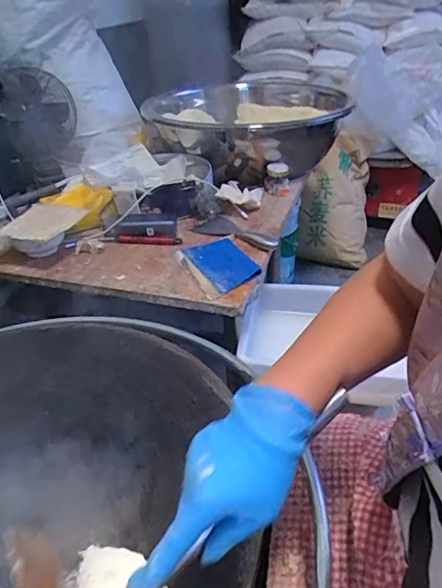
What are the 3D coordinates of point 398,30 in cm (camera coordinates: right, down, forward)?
(68.4, -101.5, 178.7)

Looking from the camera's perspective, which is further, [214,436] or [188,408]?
[188,408]

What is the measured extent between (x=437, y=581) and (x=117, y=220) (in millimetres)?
863

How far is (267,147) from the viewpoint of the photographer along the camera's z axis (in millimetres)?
1148

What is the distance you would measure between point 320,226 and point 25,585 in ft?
5.206

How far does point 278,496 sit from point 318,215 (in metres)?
1.531

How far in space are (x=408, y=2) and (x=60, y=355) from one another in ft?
6.507

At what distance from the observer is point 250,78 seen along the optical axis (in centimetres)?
185.2

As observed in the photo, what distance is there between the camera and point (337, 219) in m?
1.801

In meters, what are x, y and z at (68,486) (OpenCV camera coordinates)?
(-0.156, 0.197, 0.475)

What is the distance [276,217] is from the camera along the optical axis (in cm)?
107.0

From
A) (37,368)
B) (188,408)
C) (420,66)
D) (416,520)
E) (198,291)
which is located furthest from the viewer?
(420,66)

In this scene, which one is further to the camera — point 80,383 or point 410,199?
point 410,199

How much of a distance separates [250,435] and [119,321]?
0.500 meters

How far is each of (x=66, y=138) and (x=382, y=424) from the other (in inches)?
44.09

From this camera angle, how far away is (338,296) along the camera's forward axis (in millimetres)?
434

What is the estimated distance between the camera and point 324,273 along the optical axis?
70.53 inches

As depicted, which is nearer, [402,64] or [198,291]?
[198,291]

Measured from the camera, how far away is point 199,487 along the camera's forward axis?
0.333m

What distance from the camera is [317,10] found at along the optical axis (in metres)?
1.775

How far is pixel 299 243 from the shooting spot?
5.760 feet

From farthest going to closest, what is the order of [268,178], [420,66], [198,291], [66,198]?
1. [420,66]
2. [268,178]
3. [66,198]
4. [198,291]

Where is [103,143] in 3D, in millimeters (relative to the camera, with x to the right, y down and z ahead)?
(-352, -451, 1389)
